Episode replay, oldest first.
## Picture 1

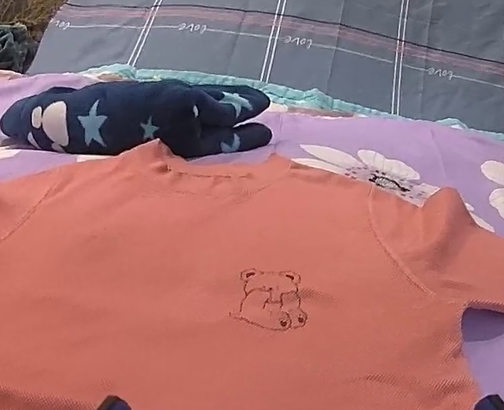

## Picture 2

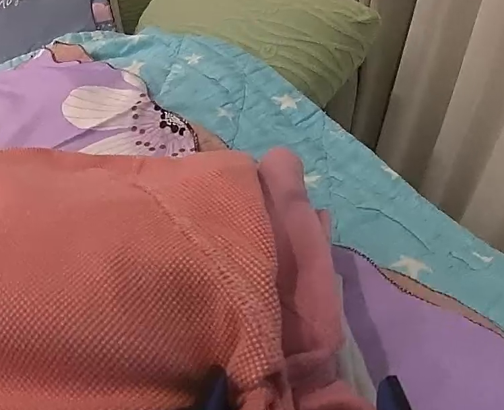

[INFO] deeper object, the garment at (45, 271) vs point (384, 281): point (384, 281)
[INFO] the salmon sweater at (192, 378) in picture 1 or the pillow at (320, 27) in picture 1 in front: the salmon sweater
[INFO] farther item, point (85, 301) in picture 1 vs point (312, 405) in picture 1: point (85, 301) in picture 1
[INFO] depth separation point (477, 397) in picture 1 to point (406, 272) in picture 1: 9.4 cm
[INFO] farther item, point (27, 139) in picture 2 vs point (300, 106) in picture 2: point (300, 106) in picture 2
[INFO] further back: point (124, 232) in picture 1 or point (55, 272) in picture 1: point (124, 232) in picture 1
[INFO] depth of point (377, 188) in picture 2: 33.1 cm
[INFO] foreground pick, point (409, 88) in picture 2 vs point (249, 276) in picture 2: point (249, 276) in picture 2
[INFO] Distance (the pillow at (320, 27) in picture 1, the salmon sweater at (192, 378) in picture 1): 93.5 cm
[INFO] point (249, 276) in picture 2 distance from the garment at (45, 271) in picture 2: 5.6 cm
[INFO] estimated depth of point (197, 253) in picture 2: 11.1 cm
